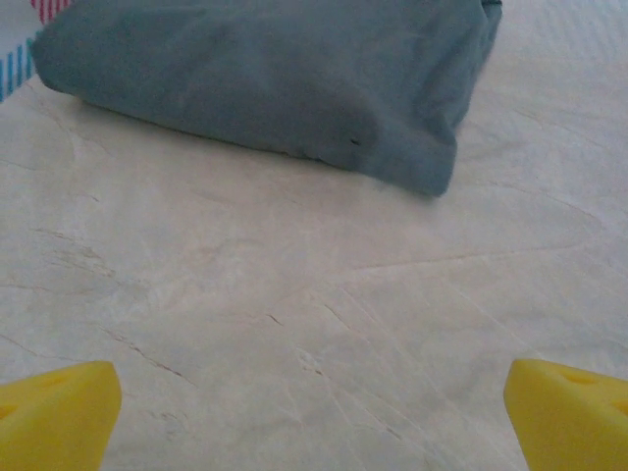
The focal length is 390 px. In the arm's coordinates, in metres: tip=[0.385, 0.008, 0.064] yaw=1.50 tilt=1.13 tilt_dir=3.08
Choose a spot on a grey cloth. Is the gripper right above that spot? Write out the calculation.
Grey cloth: pixel (358, 85)
Where the gripper would land: (313, 428)
Error right in the picture: about 0.024 m
Error up in the picture: about 0.143 m
Picture right, in the arm's axes = (cos(yaw), sin(yaw)) = (cos(1.50), sin(1.50)) = (0.071, 0.997)
Picture up, in the arm's axes = (-sin(yaw), cos(yaw)) = (-0.997, 0.071)
Move = error right * picture right + error up * picture up = 0.024 * (0.071, 0.997) + 0.143 * (-0.997, 0.071) = (-0.141, 0.034) m
Target = tip + move = (0.385, 0.008) + (-0.141, 0.034) = (0.244, 0.042) m
Length of the move = sqrt((-0.141)^2 + 0.034^2) = 0.145 m
Lined up (within 0.02 m)? 0.145 >= 0.02, so no
